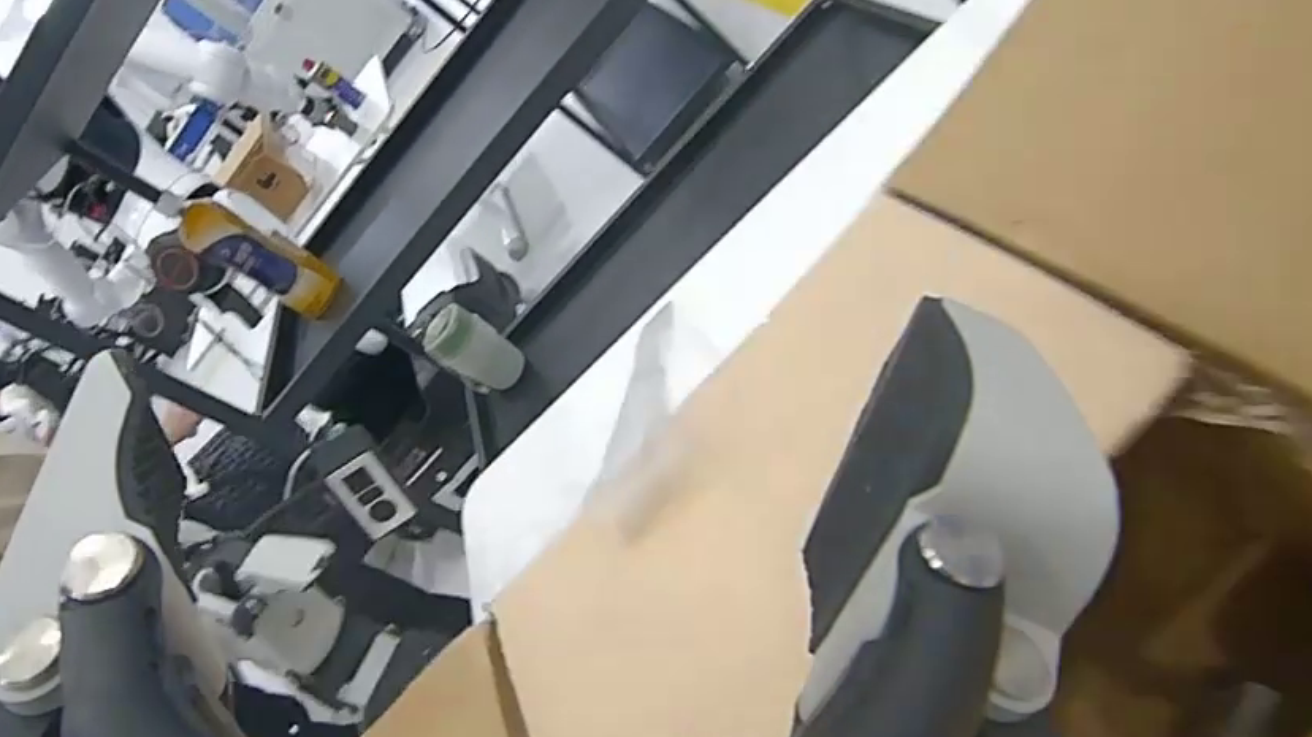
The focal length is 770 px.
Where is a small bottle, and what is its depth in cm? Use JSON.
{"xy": [458, 336], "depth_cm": 103.6}
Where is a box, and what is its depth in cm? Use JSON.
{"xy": [254, 168], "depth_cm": 173.2}
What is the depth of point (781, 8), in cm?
168.2
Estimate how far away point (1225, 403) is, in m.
0.169
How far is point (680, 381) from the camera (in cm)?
54.9
